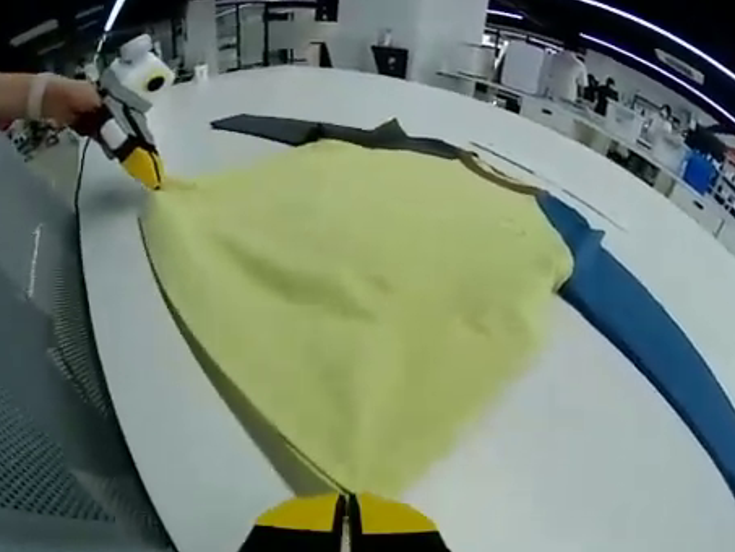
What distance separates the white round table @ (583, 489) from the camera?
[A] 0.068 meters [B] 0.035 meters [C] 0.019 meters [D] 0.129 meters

[D] 0.129 meters

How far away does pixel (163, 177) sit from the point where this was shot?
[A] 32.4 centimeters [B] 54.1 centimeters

[A] 32.4 centimeters

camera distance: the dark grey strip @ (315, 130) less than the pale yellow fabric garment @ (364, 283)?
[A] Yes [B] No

[B] No

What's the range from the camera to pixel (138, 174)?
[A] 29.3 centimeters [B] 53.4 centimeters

[A] 29.3 centimeters

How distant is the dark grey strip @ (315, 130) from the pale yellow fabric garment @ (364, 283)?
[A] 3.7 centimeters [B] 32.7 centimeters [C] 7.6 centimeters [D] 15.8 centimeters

[B] 32.7 centimeters

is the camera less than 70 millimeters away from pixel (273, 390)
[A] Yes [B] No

[B] No

